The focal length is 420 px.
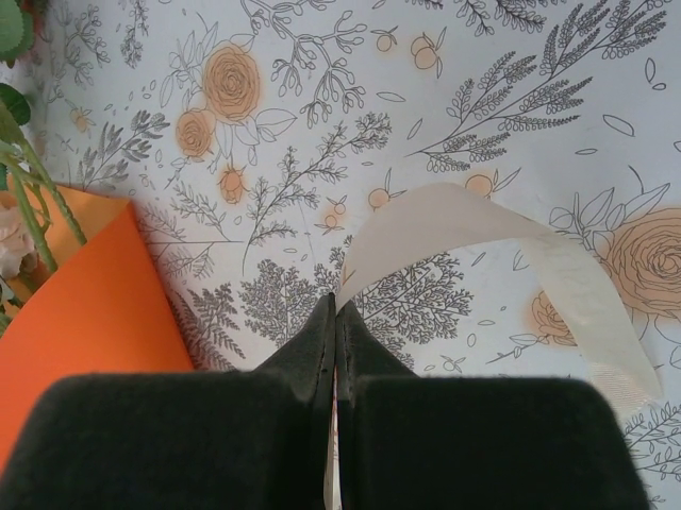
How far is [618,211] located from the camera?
16.4cm

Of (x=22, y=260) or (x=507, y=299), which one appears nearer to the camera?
(x=507, y=299)

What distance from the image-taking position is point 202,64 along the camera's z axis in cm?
23.1

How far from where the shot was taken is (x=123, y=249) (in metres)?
0.268

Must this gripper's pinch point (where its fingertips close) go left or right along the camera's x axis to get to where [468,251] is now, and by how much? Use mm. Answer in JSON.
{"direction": "right", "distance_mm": 61}

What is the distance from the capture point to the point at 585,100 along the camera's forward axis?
0.520 feet

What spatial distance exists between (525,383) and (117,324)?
290 millimetres

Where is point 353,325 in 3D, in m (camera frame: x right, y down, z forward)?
(0.003, 0.019, 0.113)

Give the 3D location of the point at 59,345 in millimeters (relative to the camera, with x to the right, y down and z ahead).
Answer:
(-184, 60, 269)

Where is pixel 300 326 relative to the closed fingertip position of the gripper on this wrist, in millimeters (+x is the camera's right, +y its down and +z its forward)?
(-24, 25, 104)

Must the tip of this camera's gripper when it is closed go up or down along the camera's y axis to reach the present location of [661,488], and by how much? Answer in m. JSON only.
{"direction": "down", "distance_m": 0.086}

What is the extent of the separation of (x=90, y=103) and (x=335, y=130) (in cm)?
18.5

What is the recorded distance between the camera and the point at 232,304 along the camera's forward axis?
27.4 centimetres

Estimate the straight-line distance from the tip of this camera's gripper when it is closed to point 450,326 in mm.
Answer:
84

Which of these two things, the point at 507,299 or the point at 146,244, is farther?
the point at 146,244

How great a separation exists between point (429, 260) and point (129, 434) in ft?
0.601

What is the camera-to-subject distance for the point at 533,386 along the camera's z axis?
34 mm

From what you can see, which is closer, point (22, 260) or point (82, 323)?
point (82, 323)

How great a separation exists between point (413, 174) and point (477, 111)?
0.039m

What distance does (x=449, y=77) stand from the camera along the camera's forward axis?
0.177m

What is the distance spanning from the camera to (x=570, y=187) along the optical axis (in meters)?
0.169

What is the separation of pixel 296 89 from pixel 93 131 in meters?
0.167

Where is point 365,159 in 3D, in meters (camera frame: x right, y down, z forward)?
(0.011, -0.046, 0.205)

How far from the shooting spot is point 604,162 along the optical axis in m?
0.161

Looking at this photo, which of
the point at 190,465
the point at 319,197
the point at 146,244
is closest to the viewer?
the point at 190,465

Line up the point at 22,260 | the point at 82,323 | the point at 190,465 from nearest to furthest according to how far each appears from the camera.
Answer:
the point at 190,465
the point at 82,323
the point at 22,260

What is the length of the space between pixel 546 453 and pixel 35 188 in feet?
1.195
